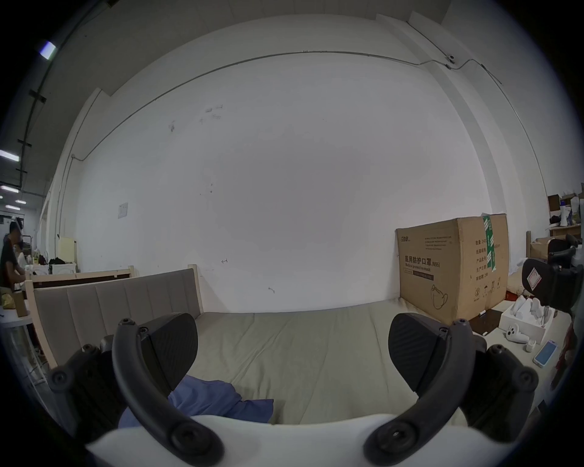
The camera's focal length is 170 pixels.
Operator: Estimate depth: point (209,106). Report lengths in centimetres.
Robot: 131.4cm
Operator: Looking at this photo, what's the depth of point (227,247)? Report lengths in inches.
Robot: 47.3in
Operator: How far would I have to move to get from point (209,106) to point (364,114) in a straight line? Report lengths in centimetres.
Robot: 150.4cm
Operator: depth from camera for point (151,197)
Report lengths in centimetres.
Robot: 129.7cm
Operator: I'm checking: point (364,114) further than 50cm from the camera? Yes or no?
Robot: yes
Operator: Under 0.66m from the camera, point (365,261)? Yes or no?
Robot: no
